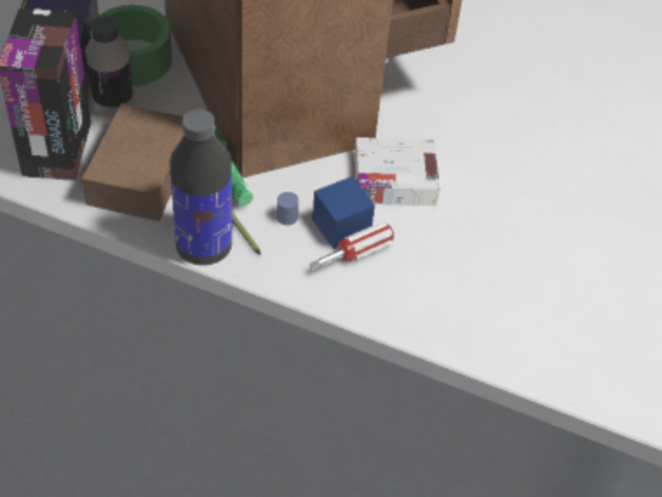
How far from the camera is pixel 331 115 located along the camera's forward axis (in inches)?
47.51

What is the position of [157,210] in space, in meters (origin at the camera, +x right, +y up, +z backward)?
(-0.184, 0.041, -1.167)

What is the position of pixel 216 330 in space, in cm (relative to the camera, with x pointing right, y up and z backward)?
(-20.4, -14.6, -197.0)

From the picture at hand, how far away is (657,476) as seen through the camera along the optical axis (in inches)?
72.61

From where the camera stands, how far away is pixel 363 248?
115.1 cm

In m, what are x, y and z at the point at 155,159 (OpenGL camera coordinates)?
(-0.188, 0.095, -1.178)

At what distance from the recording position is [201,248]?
112.6cm

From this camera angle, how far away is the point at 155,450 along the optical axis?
1.816m

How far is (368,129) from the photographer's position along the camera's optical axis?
4.096ft

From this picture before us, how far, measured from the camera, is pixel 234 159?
4.024 ft

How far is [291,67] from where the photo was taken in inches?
44.34

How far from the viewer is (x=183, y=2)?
1264 mm

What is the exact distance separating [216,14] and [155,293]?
964 millimetres
